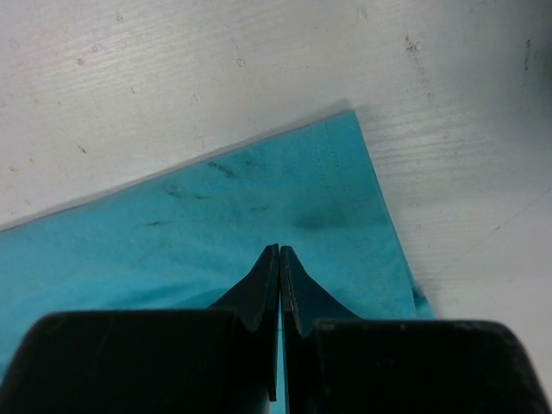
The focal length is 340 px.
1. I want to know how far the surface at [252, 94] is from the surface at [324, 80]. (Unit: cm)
The surface at [252, 94] and the surface at [324, 80] sit about 3.1 cm from each other.
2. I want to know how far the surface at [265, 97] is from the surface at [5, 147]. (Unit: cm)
The surface at [265, 97] and the surface at [5, 147] sit about 13.6 cm from each other.
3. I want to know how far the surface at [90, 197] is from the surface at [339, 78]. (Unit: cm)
The surface at [90, 197] and the surface at [339, 78] sit about 14.1 cm from each other.
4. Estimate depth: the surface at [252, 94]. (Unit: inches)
The camera sees the surface at [252, 94] at a depth of 5.7 in.
